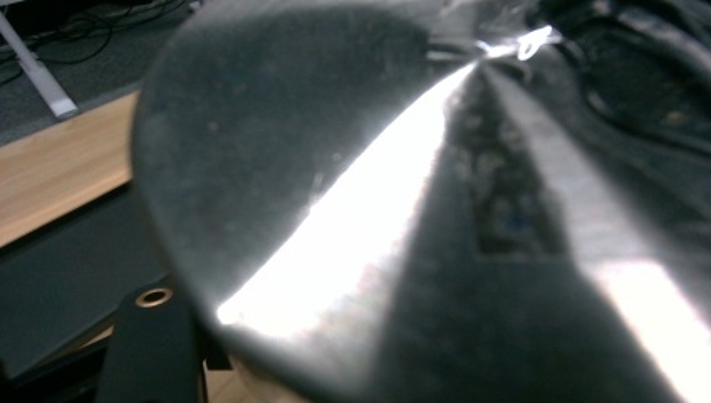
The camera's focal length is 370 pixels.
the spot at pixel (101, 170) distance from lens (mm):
345
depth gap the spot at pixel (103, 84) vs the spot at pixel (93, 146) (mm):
977
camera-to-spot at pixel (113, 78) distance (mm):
1370
